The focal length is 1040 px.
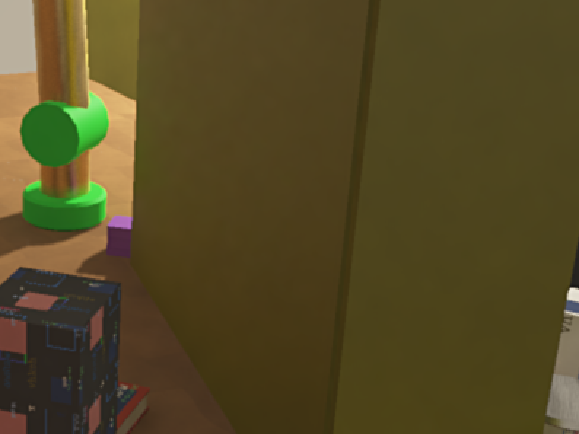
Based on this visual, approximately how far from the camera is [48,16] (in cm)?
113.6

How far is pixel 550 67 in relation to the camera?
2.095ft

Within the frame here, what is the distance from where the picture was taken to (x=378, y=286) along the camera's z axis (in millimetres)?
647

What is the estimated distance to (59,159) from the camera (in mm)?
1176

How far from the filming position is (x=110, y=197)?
1326 millimetres

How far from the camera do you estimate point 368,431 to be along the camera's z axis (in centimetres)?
68.5

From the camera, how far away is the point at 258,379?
78.4 cm

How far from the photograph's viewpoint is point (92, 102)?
1.210 m

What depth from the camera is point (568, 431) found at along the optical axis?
836 millimetres
